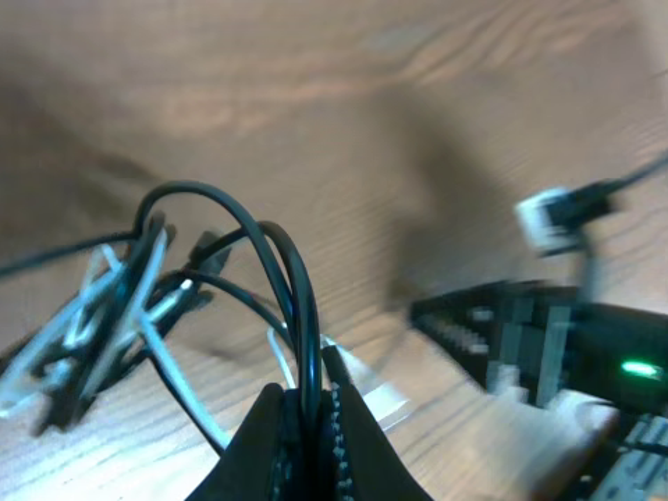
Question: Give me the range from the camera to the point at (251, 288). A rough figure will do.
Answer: 29 cm

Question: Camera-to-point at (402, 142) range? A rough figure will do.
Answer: 38 cm

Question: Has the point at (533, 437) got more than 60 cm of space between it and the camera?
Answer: no

